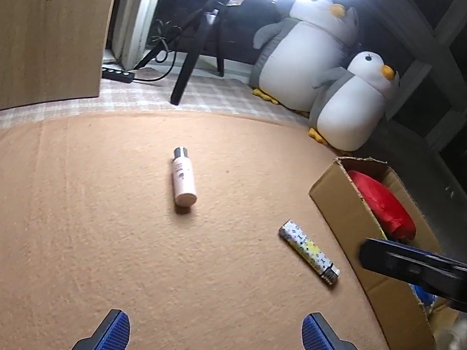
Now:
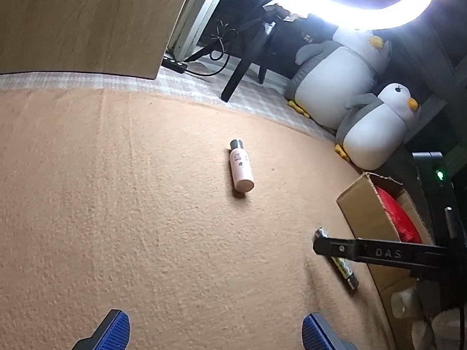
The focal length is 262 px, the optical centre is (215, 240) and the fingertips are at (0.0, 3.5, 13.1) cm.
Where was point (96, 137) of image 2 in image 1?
[32, 176]
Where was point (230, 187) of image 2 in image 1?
[172, 203]
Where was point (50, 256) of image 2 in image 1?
out of view
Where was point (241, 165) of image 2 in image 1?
[182, 176]
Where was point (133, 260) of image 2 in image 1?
[67, 301]
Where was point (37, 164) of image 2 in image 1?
out of view
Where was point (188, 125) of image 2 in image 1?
[128, 140]
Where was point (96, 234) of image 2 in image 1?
[33, 279]
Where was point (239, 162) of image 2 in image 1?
[180, 173]
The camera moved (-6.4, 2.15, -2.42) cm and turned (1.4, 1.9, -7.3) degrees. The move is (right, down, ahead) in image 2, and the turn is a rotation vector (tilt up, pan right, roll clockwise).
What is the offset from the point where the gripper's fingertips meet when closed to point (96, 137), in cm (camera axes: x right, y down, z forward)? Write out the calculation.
In image 1: (32, 176)
Lens distortion: too large to triangulate
Estimated depth ≈ 24.1 cm
Right of the camera ≈ -12.6 cm
Down from the camera ≈ -10.9 cm
From the fingertips = (right, down, depth) - fingertips = (-12.6, -10.9, 24.1) - (0.0, 3.5, 13.1) = (-12.6, -14.4, 11.0) cm
Between the fingers? no
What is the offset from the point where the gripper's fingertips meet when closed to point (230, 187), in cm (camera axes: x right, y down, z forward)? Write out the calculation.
In image 1: (172, 203)
Lens distortion: small
With the camera's turn undone = (172, 203) rotated by (-1.4, -1.9, 7.3) degrees = (168, 204)
Shift in x = 168 - 230 = -62 px
Pixels from centre = 168 - 215 = -47 px
Depth = (focal length × move right - pixels from centre × move ahead) / shift = (262 × (-6.4) - (-47) × (-2.42)) / (-62) = (-1676.8 - 113.74) / (-62) = -1790.54 / (-62) = 28.9 cm
Right of the camera ≈ 1.7 cm
Down from the camera ≈ -6.0 cm
From the fingertips = (right, down, depth) - fingertips = (1.7, -6.0, 28.9) - (0.0, 3.5, 13.1) = (1.7, -9.5, 15.8) cm
Between the fingers? no
